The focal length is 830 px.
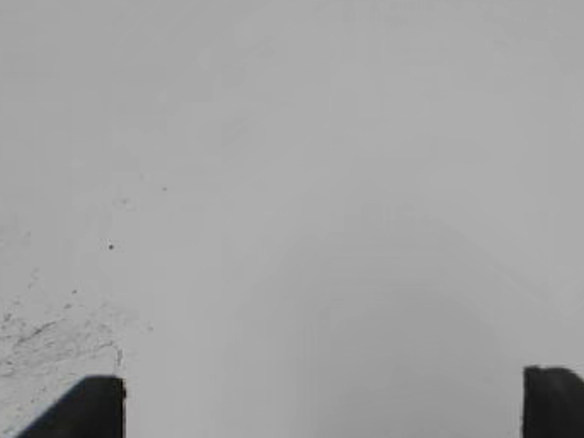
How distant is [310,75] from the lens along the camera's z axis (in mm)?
500

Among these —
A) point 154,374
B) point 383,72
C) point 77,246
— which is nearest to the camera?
point 154,374

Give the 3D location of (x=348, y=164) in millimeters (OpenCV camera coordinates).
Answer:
(31, -30, 454)

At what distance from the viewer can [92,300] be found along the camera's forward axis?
41.0 cm

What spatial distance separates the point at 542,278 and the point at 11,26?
0.364 metres

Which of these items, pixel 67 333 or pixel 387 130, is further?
pixel 387 130

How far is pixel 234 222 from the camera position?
17.10 inches

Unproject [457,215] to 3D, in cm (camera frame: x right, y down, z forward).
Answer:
(8.5, -0.2, 42.6)

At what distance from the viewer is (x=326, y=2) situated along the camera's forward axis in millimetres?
542

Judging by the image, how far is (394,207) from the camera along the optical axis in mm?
433

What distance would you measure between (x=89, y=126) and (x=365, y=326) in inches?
8.07

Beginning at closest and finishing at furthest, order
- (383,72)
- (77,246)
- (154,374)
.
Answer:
1. (154,374)
2. (77,246)
3. (383,72)

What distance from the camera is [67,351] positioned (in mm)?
393

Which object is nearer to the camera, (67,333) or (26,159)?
(67,333)

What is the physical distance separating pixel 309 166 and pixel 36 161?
0.493 feet

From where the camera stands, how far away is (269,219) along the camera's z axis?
0.434m

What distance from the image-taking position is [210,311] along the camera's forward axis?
40.1cm

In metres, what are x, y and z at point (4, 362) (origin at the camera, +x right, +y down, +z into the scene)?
(-0.132, 0.066, 0.392)

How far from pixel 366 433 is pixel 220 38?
0.906 ft

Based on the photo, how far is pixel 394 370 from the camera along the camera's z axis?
1.225 ft

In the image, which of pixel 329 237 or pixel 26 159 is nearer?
pixel 329 237

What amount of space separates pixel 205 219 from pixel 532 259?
6.59 inches

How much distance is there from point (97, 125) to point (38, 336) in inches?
5.49
